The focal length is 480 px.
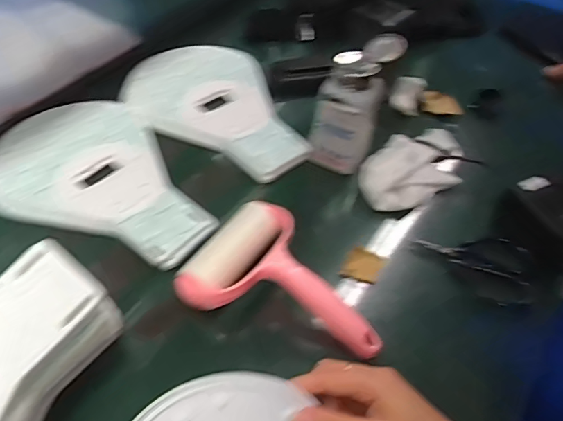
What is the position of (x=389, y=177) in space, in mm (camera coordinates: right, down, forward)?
(117, -36, 521)

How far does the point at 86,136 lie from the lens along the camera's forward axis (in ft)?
1.790

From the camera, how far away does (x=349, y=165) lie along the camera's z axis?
533 millimetres

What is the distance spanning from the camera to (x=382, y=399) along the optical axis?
324 millimetres

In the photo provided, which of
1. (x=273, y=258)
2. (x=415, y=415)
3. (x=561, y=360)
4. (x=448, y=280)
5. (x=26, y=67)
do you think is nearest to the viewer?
(x=415, y=415)

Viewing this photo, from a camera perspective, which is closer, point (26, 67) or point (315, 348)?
point (315, 348)

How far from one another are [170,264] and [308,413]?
0.199 m

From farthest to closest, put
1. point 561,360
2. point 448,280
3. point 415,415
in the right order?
point 561,360 → point 448,280 → point 415,415

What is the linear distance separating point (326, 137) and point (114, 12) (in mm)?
428

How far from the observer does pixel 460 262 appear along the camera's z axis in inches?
18.70

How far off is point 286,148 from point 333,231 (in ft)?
0.537

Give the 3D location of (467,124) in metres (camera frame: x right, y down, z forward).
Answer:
(0.240, -0.110, 0.617)

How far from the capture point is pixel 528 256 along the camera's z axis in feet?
1.579

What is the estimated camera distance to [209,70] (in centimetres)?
64.9

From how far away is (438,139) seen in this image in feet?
1.853

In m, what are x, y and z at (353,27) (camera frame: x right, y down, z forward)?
(0.083, -0.211, 0.551)

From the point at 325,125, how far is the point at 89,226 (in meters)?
0.263

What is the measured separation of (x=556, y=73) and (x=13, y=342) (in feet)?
2.425

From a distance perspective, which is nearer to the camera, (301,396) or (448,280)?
(301,396)

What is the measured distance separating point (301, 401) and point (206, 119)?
364mm

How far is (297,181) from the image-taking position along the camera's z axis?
0.631m

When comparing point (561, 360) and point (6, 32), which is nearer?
point (561, 360)

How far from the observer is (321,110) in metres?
0.498
